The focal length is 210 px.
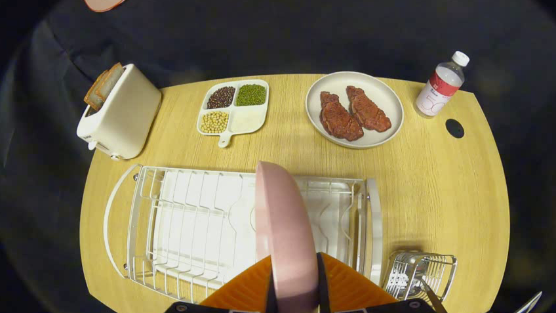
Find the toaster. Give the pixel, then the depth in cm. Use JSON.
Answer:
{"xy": [122, 114], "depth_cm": 35.8}

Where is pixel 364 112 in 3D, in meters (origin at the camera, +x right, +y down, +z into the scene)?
(0.165, -0.099, 0.383)

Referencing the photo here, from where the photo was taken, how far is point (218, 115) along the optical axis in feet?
1.425

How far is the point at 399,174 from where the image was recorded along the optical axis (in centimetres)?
33.9

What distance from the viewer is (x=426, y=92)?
1.093 feet

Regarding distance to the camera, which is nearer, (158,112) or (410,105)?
(410,105)

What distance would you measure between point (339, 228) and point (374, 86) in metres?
0.338

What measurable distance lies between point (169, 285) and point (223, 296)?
35.7cm

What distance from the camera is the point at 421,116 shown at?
1.247 feet

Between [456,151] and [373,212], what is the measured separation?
303mm

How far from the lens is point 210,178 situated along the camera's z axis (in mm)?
375

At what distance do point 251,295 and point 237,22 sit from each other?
53.8cm

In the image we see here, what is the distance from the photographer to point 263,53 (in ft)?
1.604

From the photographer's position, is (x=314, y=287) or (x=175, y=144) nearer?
(x=314, y=287)

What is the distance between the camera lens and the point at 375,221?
20.4 cm

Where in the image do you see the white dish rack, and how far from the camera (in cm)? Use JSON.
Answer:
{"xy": [185, 224], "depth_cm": 34.7}

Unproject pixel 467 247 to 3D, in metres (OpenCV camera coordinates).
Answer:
(0.353, 0.193, 0.247)

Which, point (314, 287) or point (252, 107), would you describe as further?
point (252, 107)

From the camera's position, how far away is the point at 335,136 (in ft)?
1.247
